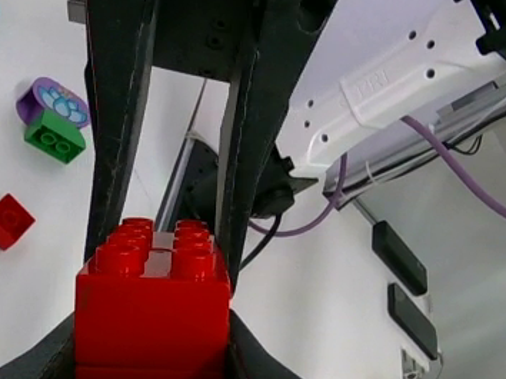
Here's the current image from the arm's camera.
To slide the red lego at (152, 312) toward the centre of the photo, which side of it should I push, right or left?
Left.
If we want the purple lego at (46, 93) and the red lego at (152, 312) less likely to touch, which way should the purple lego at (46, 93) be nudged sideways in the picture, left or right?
Left.
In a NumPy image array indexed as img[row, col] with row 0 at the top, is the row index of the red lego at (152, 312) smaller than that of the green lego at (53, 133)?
No.
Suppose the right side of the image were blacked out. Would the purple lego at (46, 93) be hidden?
No.
